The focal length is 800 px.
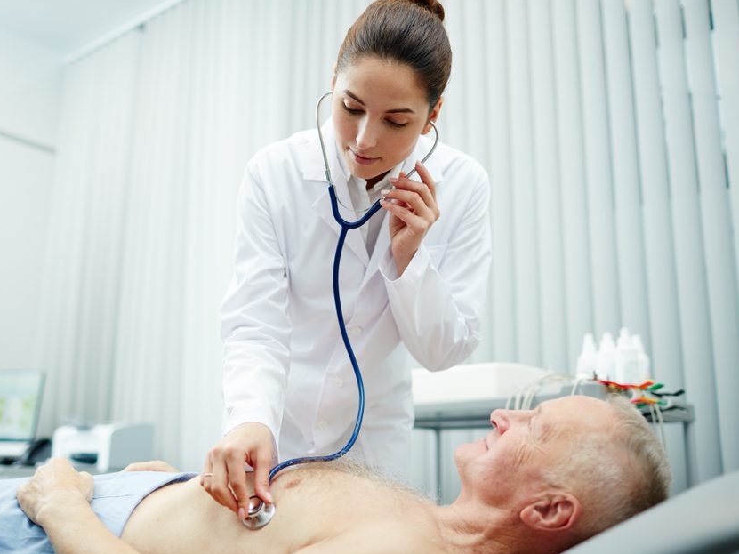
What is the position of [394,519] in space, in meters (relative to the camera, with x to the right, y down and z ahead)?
(0.03, 0.32, 1.06)

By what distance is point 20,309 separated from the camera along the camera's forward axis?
4.28 metres

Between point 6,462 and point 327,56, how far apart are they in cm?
214

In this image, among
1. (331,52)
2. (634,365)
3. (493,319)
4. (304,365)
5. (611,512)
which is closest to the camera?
(611,512)

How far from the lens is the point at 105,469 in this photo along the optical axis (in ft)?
10.1

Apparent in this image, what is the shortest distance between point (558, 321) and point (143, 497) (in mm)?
1696

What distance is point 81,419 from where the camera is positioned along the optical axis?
12.6ft

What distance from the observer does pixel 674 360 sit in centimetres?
238

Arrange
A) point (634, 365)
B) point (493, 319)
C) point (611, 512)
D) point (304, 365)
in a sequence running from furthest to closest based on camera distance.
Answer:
point (493, 319) > point (634, 365) > point (304, 365) > point (611, 512)

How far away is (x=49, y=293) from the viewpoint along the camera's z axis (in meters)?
4.32

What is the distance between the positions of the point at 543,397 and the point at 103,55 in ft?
11.4

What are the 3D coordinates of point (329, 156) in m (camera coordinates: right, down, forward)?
(-0.08, -0.23, 1.54)

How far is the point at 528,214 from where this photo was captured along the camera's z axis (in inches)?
108

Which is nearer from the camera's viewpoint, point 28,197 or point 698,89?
point 698,89

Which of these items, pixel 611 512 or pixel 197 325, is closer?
pixel 611 512

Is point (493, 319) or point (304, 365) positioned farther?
point (493, 319)

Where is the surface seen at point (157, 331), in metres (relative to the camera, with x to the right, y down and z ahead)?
(-0.99, 0.25, 3.73)

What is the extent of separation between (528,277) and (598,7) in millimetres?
937

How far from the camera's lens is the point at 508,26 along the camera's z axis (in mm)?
2924

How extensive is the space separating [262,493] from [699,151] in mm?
1890

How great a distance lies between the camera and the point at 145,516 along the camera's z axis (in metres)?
1.18

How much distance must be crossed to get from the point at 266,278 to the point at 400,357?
1.13ft

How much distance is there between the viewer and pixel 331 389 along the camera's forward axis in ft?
4.84
